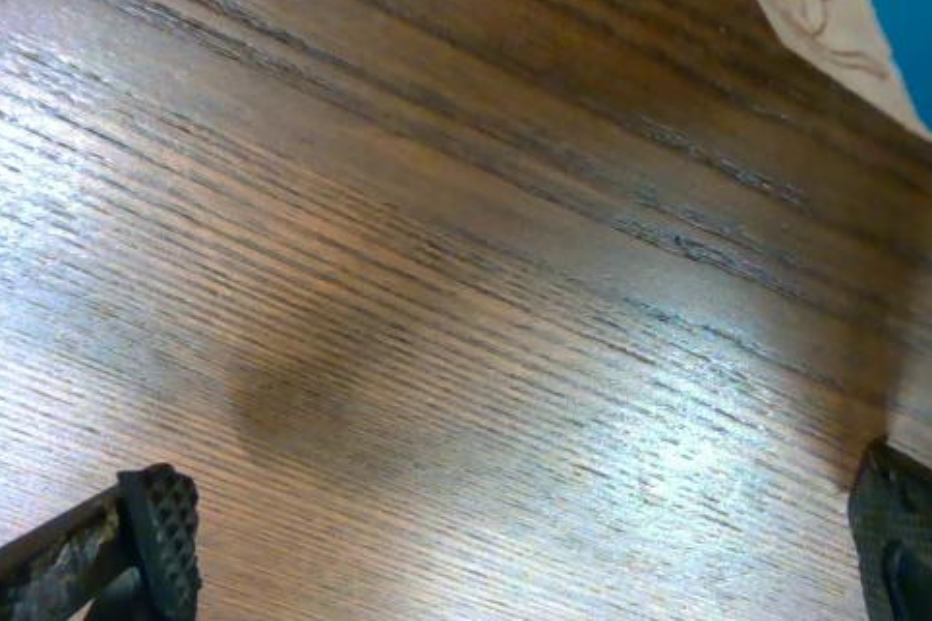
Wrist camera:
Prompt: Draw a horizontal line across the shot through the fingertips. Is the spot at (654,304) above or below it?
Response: above

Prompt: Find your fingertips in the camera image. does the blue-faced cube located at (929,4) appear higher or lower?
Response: higher

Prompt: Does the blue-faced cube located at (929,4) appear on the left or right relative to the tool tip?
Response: right

